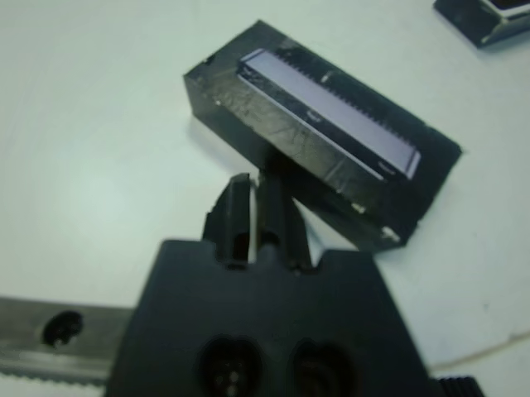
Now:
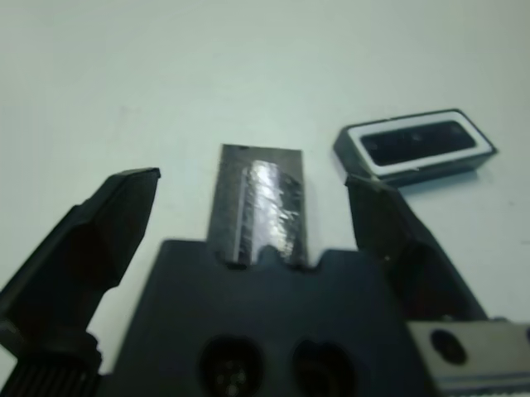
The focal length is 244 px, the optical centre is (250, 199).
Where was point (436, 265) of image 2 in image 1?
on the gripper
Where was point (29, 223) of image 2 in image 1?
[149, 128]
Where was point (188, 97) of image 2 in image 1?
out of view
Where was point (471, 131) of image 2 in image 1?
out of view
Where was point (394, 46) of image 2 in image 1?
out of view
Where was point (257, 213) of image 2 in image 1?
moved
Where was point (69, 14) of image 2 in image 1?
out of view
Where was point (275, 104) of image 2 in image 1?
out of view
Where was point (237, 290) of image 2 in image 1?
on the gripper
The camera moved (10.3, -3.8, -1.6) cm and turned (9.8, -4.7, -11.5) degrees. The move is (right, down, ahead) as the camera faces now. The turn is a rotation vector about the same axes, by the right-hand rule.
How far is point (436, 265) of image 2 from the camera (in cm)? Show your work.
In image 1: it moves with the camera, so can't triangulate
Depth by eye ≈ 6.2 cm
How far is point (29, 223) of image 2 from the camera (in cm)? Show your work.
In image 1: (149, 128)
Lens distortion: small
With the camera's turn undone = (149, 128) rotated by (-9.8, 4.7, 11.5) degrees = (186, 157)
Shift in x = 186 - 29 = 157 px
Pixels from centre = 186 - 250 = -64 px
Depth = (focal length · move right - pixels from centre · move ahead) / shift = (244 · 10.3 - (-64) · (-1.6)) / 157 = (2513.2 - 102.4) / 157 = 2410.8 / 157 = 15.4 cm
